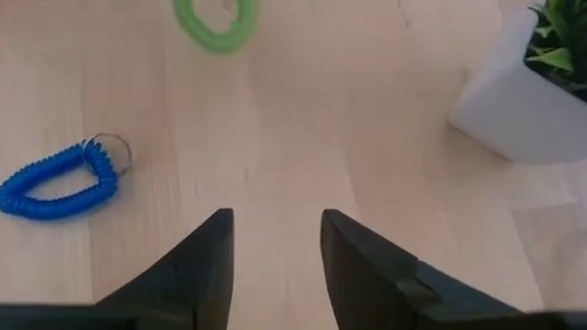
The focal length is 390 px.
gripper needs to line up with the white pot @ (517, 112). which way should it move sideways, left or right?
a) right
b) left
a) right
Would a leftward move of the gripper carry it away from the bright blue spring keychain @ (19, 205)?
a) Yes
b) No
b) No
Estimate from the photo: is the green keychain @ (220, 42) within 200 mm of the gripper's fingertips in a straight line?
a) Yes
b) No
a) Yes
